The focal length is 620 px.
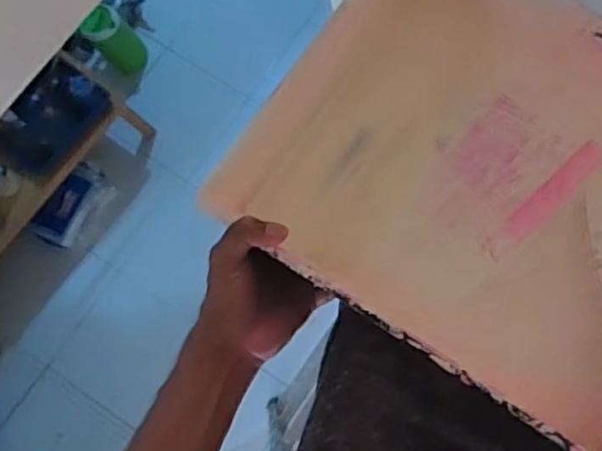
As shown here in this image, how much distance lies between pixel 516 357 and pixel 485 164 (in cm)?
15.0

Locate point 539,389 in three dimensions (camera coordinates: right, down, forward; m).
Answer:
(0.163, 0.114, 0.405)

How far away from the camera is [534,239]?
0.436m

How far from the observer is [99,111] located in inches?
94.78

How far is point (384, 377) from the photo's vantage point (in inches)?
16.82

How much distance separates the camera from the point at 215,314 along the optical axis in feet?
1.443

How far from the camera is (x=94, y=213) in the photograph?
2695 mm

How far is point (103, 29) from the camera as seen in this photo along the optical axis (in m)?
2.679

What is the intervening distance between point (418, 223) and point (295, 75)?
0.146 metres

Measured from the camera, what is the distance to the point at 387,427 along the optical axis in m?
0.412

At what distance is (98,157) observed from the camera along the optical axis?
8.681ft

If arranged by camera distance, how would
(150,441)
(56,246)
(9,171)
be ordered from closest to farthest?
(150,441) < (9,171) < (56,246)

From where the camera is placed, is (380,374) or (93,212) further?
(93,212)

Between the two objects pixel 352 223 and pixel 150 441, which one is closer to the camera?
pixel 150 441

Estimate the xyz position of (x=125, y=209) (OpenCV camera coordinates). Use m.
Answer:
(-0.709, -0.069, 2.751)

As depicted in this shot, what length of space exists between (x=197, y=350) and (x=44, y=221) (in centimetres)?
231.6

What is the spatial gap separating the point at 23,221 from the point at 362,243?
2210 mm

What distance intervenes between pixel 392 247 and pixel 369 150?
9.2cm

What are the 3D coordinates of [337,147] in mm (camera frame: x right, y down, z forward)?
(32, -67, 526)

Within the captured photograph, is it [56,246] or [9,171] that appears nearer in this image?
[9,171]

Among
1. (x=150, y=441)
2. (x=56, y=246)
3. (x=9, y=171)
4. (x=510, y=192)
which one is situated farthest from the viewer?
(x=56, y=246)

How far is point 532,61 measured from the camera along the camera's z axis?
47.0 centimetres

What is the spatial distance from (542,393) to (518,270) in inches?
3.49
